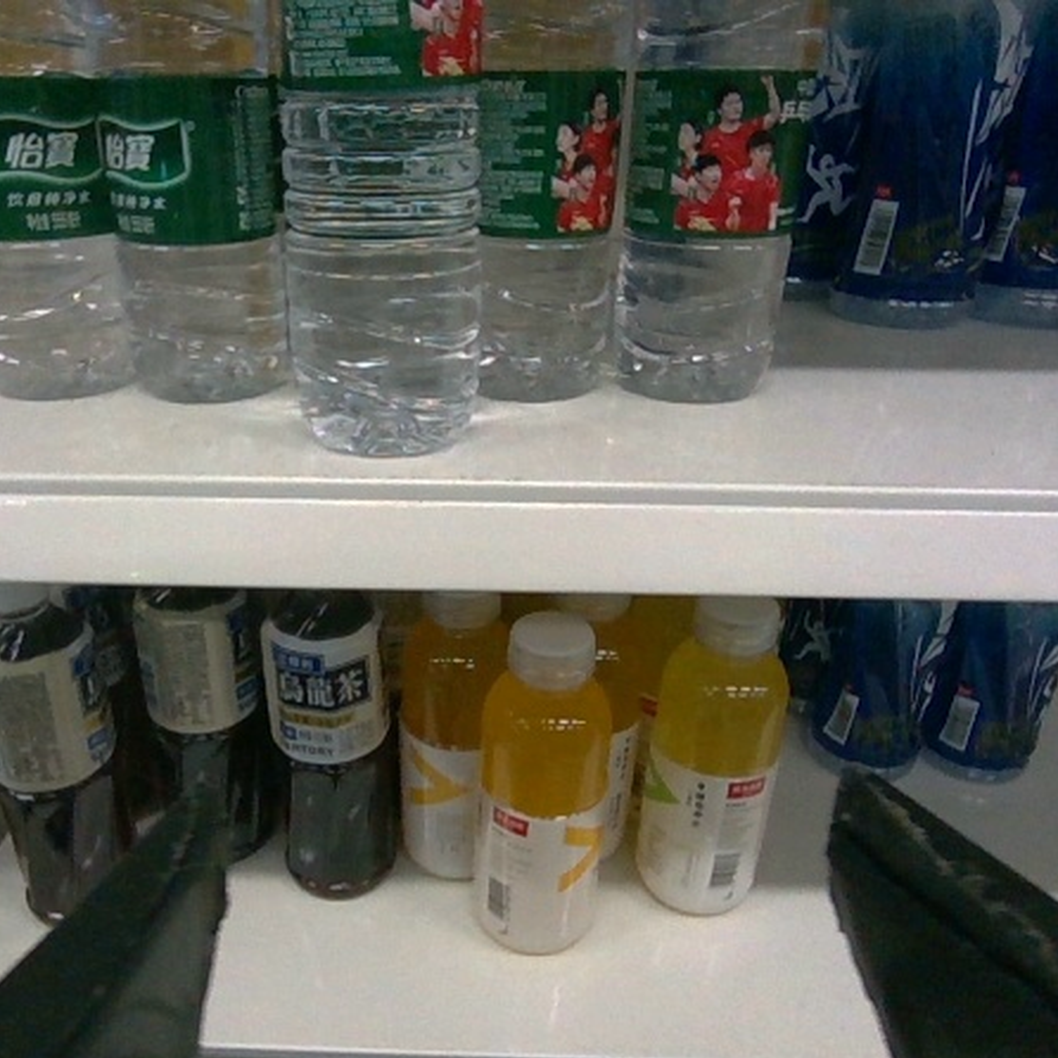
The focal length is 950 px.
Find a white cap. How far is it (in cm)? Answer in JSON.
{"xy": [549, 646], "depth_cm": 43.1}
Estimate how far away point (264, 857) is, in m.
0.565
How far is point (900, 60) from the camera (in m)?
0.449
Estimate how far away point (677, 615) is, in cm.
49.1
